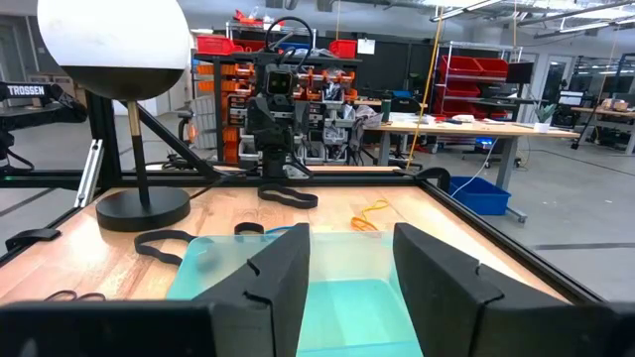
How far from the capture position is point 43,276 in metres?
0.40

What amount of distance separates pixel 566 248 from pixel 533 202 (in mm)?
874

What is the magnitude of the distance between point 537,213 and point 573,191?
993 mm

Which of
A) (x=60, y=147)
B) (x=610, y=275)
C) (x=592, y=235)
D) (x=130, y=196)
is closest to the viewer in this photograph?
(x=130, y=196)

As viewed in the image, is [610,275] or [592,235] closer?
[610,275]

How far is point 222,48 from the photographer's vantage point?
269.2 centimetres

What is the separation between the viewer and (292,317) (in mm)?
77

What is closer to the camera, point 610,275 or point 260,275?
point 260,275

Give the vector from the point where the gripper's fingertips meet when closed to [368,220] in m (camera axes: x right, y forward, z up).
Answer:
(0.082, 0.497, -0.056)

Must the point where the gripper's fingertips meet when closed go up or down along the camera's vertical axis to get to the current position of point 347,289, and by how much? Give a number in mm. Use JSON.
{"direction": "down", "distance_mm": 118}

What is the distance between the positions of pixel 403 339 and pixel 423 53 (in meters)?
4.66

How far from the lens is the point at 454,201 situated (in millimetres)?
679

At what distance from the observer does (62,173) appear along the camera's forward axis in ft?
2.39

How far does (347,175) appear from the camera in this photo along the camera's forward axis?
2.740 feet

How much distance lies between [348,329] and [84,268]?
355 millimetres

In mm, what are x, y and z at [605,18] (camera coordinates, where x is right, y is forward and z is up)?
(4238, 4741, 2410)

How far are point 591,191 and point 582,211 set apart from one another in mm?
751

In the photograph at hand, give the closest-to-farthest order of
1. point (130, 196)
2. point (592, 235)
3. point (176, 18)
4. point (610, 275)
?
1. point (176, 18)
2. point (130, 196)
3. point (610, 275)
4. point (592, 235)

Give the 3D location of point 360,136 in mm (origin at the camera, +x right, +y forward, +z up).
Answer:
(307, 2391, 331)

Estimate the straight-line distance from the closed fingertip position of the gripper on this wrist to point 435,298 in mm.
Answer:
38

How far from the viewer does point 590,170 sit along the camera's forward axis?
4212 mm

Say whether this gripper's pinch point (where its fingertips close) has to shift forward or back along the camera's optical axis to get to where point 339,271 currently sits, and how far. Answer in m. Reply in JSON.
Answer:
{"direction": "forward", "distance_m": 0.316}

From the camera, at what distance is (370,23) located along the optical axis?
4.85m

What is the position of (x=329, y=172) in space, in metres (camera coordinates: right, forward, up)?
(0.028, 0.831, 0.023)

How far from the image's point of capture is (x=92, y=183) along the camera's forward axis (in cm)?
63.5

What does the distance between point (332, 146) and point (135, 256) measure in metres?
2.00

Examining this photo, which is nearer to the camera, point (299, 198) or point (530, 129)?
point (299, 198)
